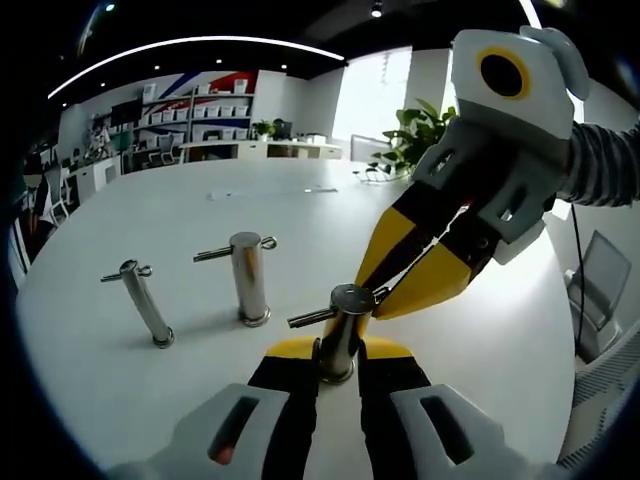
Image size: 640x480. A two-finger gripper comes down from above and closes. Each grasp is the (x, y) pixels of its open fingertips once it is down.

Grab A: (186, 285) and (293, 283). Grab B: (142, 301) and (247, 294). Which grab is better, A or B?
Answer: A

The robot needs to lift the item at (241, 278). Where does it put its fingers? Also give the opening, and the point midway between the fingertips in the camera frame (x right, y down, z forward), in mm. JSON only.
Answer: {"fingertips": [[230, 264], [277, 293]], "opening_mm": 46, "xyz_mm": [-54, 22, 131]}

